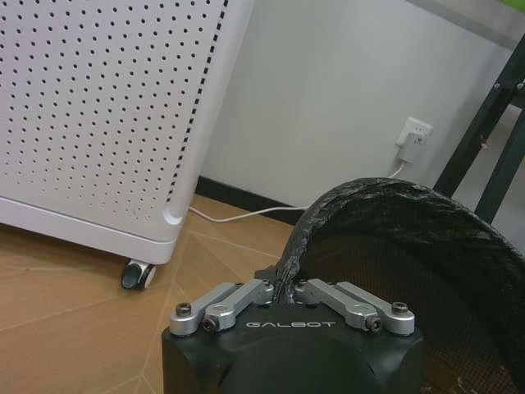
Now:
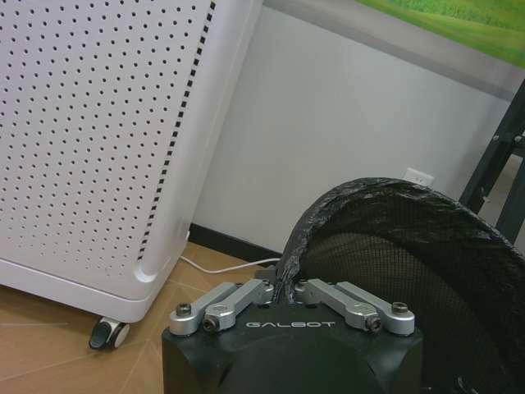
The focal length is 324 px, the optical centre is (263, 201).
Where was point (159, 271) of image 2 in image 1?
[183, 215]
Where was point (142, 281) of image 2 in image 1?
[170, 223]
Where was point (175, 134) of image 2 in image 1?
[203, 71]
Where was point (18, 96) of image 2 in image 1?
[34, 26]
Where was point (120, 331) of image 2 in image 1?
[149, 272]
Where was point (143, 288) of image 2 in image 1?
[170, 230]
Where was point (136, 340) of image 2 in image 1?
[161, 282]
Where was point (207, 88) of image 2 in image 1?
[237, 22]
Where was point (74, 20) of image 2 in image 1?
out of view
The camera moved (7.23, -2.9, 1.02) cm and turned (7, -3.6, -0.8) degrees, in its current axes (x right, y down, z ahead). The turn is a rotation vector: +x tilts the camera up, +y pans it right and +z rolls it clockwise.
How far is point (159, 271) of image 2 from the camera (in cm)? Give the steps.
In image 1: (183, 215)
Lens distortion: small
With the camera's turn undone = (183, 215) rotated by (-7, 3.6, 0.8) degrees = (203, 254)
Parallax in x = 203 - 159 = 44 px
Pixels from centre = 203 - 263 = -60 px
Depth = (focal length * move right - pixels from centre * move ahead) / parallax = (324 * 7.23 - (-60) * 1.02) / 44 = (2342.52 - (-61.2)) / 44 = 2403.72 / 44 = 54.6 cm
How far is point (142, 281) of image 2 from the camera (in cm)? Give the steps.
In image 1: (170, 223)
Lens distortion: small
With the camera's turn undone = (170, 223) rotated by (-7, 3.6, 0.8) degrees = (190, 261)
Parallax in x = 190 - 142 = 48 px
Pixels from centre = 190 - 263 = -73 px
Depth = (focal length * move right - pixels from centre * move ahead) / parallax = (324 * 7.23 - (-73) * 1.02) / 48 = (2342.52 - (-74.46)) / 48 = 2416.98 / 48 = 50.4 cm
